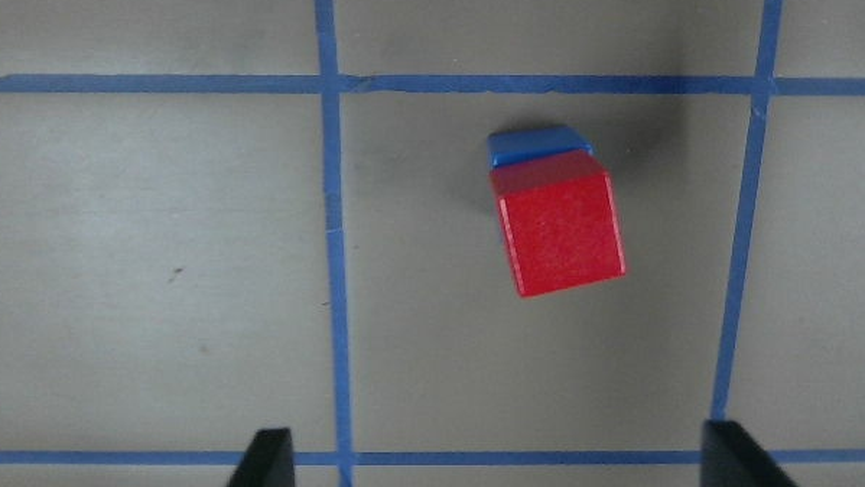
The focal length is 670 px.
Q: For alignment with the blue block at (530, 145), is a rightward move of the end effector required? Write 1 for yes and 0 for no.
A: 1
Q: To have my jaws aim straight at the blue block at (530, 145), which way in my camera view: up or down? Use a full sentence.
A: To aim directly at the blue block at (530, 145), the end effector must shift, in its own camera frame, up.
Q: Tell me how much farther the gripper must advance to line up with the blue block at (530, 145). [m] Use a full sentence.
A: Looking down the gripper's axis, the fingertips are behind the blue block at (530, 145) by 0.19 m.
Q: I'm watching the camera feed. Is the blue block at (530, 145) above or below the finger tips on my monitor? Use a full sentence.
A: The blue block at (530, 145) appears above the finger tips in the frame.
